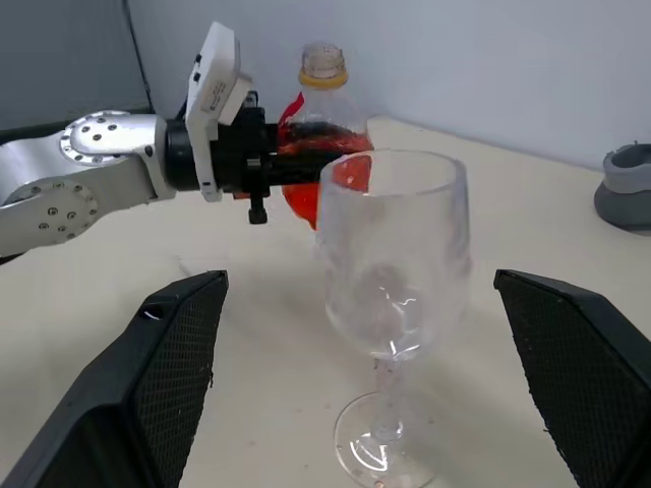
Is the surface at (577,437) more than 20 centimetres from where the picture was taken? no
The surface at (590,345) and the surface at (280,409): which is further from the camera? surface at (280,409)
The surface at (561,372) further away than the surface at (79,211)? no
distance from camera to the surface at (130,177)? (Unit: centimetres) 27
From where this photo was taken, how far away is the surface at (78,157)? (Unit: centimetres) 26
